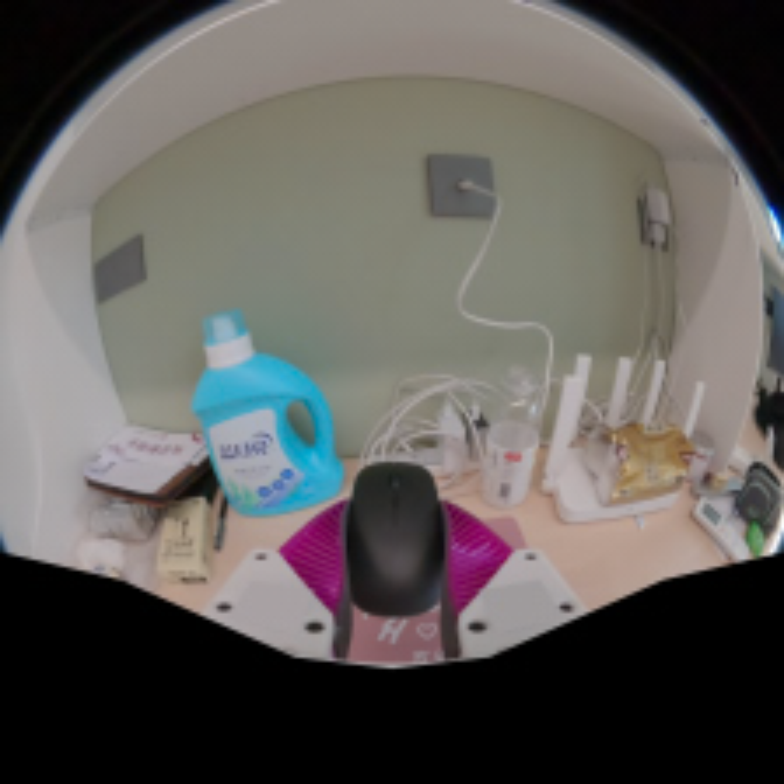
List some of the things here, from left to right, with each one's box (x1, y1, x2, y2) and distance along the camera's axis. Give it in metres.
- brown notebook: [88, 458, 210, 508], 0.323 m
- beige small box: [158, 497, 214, 584], 0.289 m
- blue detergent bottle: [192, 312, 343, 518], 0.312 m
- pink card: [350, 518, 525, 665], 0.223 m
- white cable: [360, 374, 500, 466], 0.390 m
- gray wall socket: [427, 154, 494, 217], 0.314 m
- clear plastic cup: [483, 420, 539, 508], 0.326 m
- white wifi router: [542, 357, 704, 522], 0.368 m

